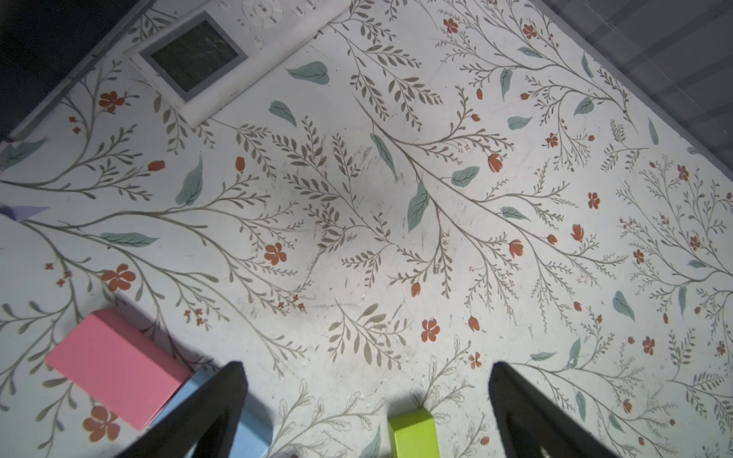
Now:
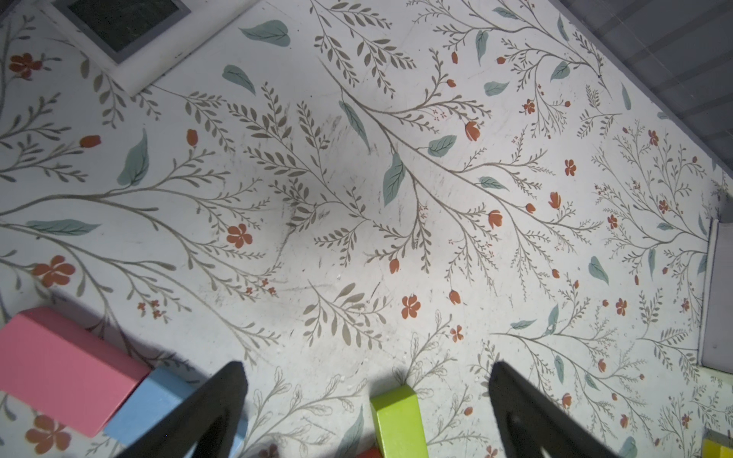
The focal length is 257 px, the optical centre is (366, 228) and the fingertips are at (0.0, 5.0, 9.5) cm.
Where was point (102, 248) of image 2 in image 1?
[159, 259]
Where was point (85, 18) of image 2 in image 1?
[163, 64]
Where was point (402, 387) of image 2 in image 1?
[419, 409]
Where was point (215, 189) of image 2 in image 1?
[256, 210]
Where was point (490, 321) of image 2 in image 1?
[509, 350]
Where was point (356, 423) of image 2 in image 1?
[373, 441]
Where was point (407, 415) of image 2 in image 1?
[424, 438]
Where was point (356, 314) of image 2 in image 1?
[377, 334]
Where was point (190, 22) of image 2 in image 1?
[246, 65]
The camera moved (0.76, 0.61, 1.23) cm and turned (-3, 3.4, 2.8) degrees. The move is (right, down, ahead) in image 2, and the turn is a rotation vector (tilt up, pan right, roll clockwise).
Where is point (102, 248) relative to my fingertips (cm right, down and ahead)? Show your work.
In image 1: (159, 259)
Lens distortion: small
With the camera's turn undone = (159, 259) rotated by (3, -3.4, -2.8) degrees = (136, 258)
Disparity in x = 136 − 102 = 34 px
Pixels from centre = 136 − 366 = -230 px
Depth = (focal length × move right − pixels from centre × move ahead) / disparity = (257 × 0.76 − (-230) × 1.23) / 34 = (195.32 − (-282.9)) / 34 = 478.22 / 34 = 14.1 cm
Right of the camera = (x − centre x) × depth / focal length = (102 − 366) × 14.1 / 257 = -14.5 cm
Down from the camera = (y − centre y) × depth / focal length = (248 − 228) × 14.1 / 257 = 1.1 cm
Offset = (right, down, depth) − fingertips = (-14.5, 1.1, 14.1) − (0.0, 5.0, 9.5) = (-14.5, -3.9, 4.6) cm
Between the fingers? no
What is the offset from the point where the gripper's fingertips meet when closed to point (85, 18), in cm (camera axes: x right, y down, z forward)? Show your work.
In image 1: (163, 64)
Lens distortion: small
With the camera's turn undone = (163, 64) rotated by (3, -3.4, -2.8) degrees = (120, 46)
Disparity in x = 120 − 85 = 35 px
Pixels from centre = 120 − 366 = -246 px
Depth = (focal length × move right − pixels from centre × move ahead) / disparity = (257 × 0.76 − (-246) × 1.23) / 35 = (195.32 − (-302.58)) / 35 = 497.9 / 35 = 14.2 cm
Right of the camera ≈ -15.6 cm
Down from the camera ≈ -10.9 cm
Offset = (right, down, depth) − fingertips = (-15.6, -10.9, 14.2) − (0.0, 5.0, 9.5) = (-15.6, -15.9, 4.7) cm
Between the fingers? no
